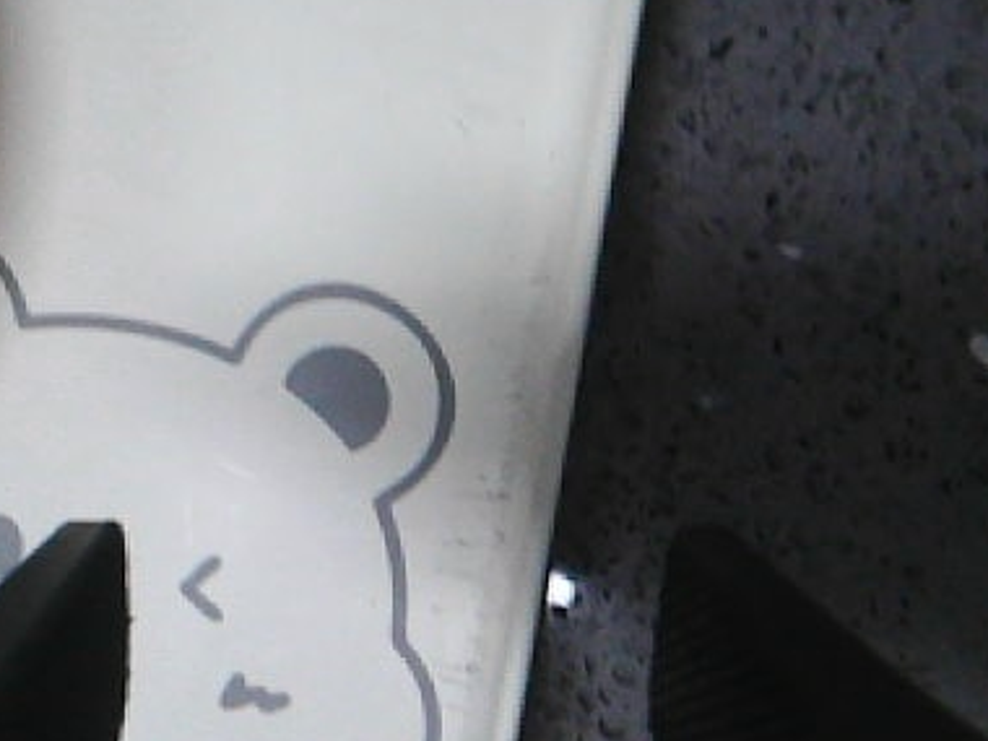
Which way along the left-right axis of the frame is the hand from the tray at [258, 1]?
right
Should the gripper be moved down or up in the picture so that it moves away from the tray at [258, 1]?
down
